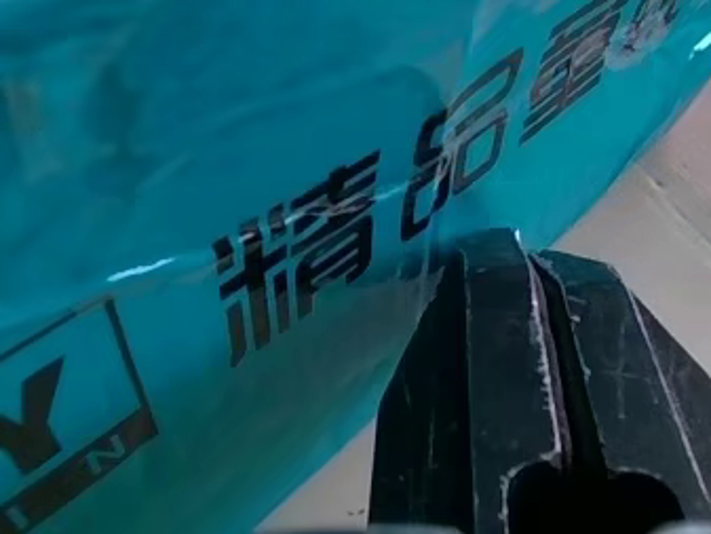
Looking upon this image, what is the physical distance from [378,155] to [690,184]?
0.12 m

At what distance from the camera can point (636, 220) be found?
16.2 centimetres

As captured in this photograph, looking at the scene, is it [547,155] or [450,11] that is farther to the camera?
[547,155]

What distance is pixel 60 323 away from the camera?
0.204ft

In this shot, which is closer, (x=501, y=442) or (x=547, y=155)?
(x=501, y=442)

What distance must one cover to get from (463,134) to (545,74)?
0.01 meters

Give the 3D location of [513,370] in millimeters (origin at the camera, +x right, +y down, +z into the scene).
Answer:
(13, 9, 69)

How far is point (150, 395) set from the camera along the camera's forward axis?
0.240 feet

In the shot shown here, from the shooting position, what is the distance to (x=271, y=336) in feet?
0.27

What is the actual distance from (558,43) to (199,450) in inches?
2.16

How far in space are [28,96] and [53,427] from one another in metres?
0.03

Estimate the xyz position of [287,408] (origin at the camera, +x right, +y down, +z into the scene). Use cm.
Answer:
(-0.7, 1.6, 9.5)

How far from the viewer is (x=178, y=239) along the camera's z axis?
0.210ft

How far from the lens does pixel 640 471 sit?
6.0cm

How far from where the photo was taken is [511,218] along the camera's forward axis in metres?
0.11

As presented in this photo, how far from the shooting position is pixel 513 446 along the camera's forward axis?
6.2 cm

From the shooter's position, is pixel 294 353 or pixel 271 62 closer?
pixel 271 62
